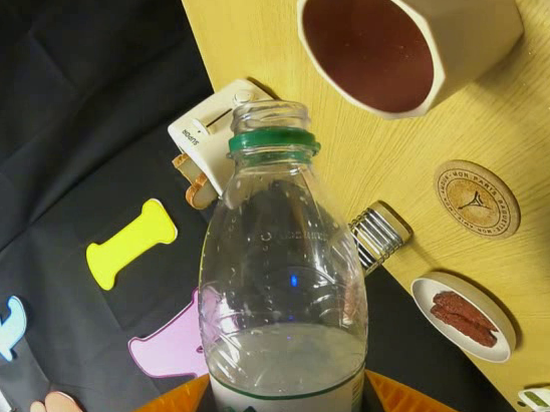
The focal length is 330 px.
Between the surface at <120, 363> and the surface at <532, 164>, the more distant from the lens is the surface at <120, 363>.
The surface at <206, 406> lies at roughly 10.2cm from the camera.
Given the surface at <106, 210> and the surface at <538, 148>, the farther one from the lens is the surface at <106, 210>.
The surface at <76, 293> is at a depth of 80.8cm.
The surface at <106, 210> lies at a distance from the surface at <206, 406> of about 93.5cm.
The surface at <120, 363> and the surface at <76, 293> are 27.8cm apart.
